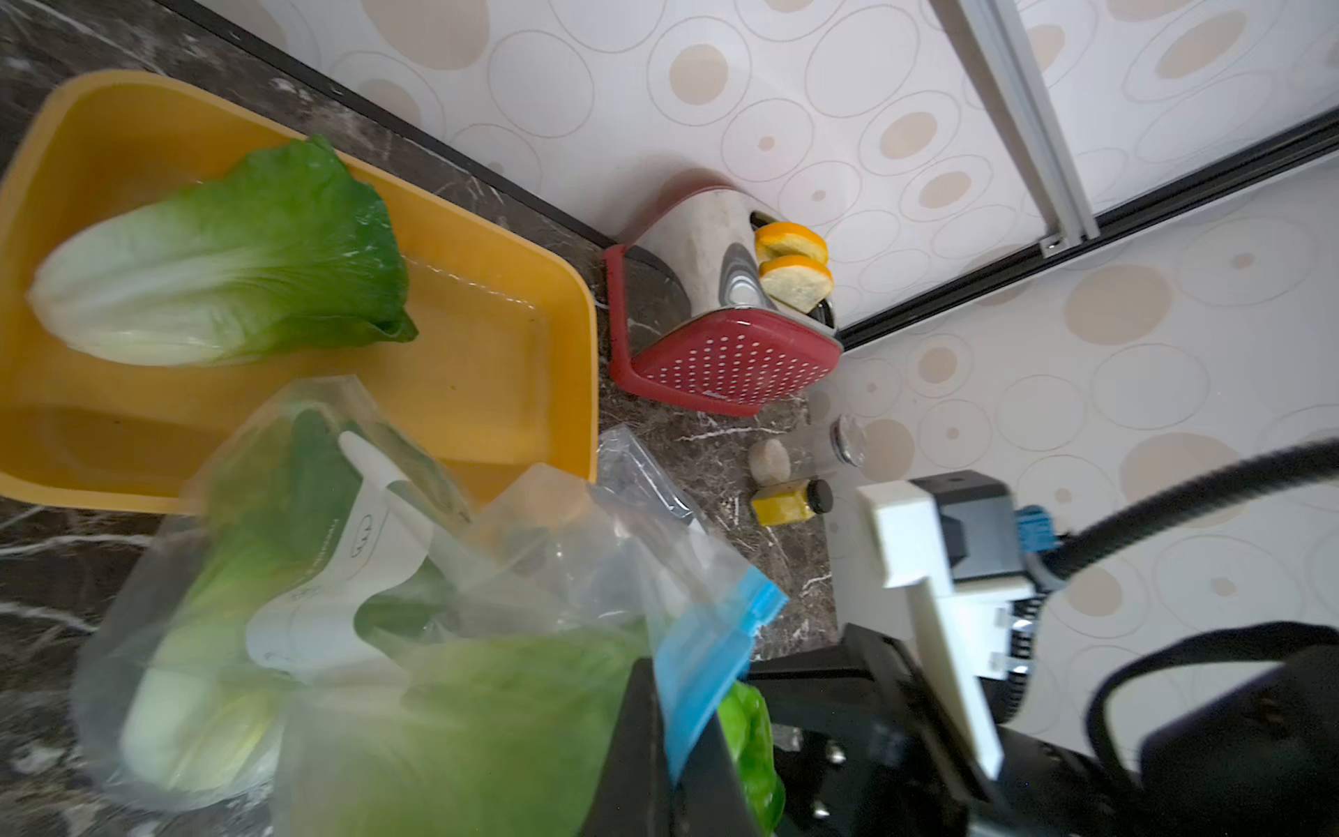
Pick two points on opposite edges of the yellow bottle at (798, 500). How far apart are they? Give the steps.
Physical span: about 10.8 cm
Edge pixels: (755, 510), (832, 493)
Span in the image = sqrt((832 - 755)^2 + (510 - 493)^2) = 79 px
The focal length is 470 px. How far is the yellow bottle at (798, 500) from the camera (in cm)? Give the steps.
Distance = focal length * physical span / span in the image = 470 * 10.8 / 79 = 64.3 cm
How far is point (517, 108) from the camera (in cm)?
49.1
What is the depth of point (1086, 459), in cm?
62.1
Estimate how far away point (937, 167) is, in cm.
57.5
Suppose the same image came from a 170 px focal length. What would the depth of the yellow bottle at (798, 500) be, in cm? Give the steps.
Distance = focal length * physical span / span in the image = 170 * 10.8 / 79 = 23.2 cm
